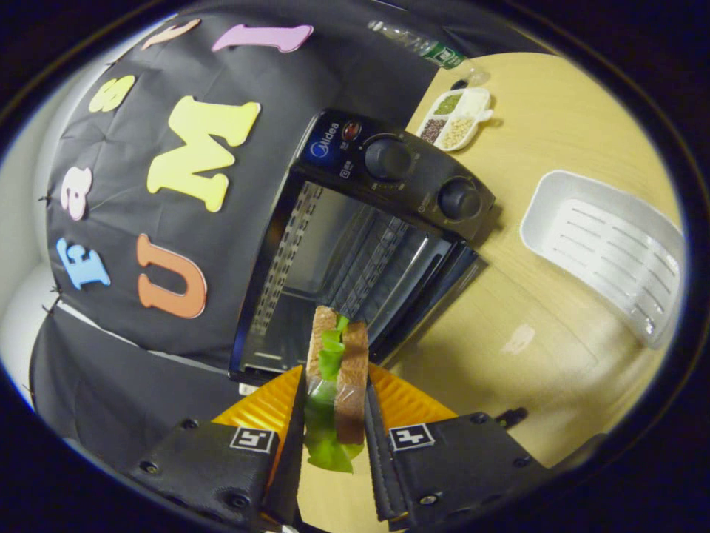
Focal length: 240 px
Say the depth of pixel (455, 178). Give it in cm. The camera is 17.0 cm from pixel (455, 178).
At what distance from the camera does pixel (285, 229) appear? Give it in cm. It's roughly 16.8 cm from the lens.
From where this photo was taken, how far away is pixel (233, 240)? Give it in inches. That's 23.4 in.
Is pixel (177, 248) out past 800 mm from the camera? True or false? False
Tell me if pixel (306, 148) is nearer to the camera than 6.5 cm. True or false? False
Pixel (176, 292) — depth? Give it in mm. Depth: 639 mm.
